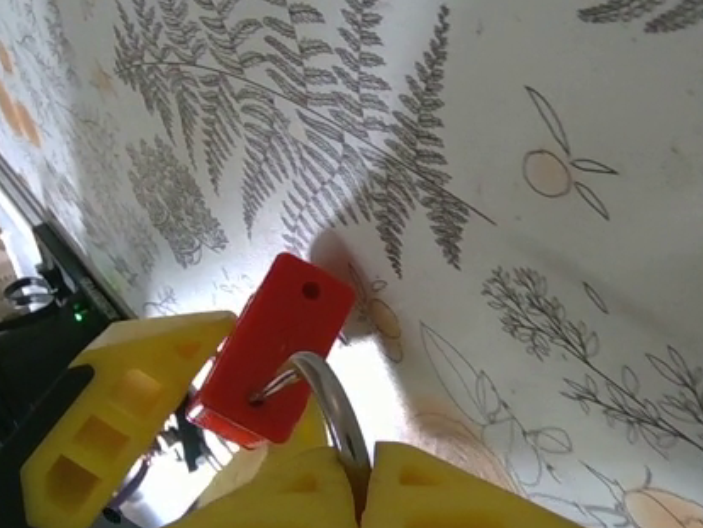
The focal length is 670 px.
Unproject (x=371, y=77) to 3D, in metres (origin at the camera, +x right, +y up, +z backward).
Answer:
(0.004, 0.035, -0.124)

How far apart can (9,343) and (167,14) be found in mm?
264

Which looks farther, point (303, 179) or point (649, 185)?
point (303, 179)

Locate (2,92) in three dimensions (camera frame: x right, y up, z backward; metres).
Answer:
(-0.207, 0.102, -0.385)

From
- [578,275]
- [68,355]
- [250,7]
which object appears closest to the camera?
[578,275]

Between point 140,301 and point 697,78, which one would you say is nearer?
point 697,78

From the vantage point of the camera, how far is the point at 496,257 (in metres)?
0.119

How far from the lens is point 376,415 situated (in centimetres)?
18.5

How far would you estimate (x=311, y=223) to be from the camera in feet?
0.547

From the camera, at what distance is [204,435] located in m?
0.365

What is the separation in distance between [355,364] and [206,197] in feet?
0.246

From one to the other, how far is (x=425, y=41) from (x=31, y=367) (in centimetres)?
34.0

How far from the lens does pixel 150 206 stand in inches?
10.24

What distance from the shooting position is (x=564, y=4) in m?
0.087

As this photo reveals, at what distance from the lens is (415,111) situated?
0.119 m

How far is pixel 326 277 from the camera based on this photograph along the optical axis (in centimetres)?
15.5

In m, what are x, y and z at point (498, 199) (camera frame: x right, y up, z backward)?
(0.025, 0.011, -0.113)

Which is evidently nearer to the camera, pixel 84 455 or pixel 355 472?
pixel 355 472

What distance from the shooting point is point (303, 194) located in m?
0.163

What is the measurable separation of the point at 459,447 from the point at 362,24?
98mm

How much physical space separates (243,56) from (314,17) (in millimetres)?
33

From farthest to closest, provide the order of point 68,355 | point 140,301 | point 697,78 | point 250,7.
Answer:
point 68,355, point 140,301, point 250,7, point 697,78

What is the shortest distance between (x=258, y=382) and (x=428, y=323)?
3.9cm
